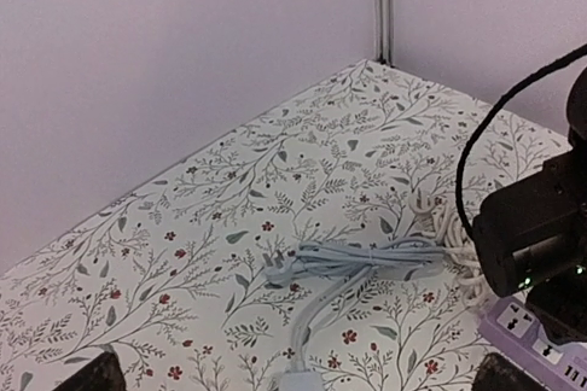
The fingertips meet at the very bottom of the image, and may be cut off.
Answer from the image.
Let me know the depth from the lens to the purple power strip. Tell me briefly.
I'd estimate 322 mm.

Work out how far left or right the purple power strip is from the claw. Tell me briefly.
274 mm to the right or so.

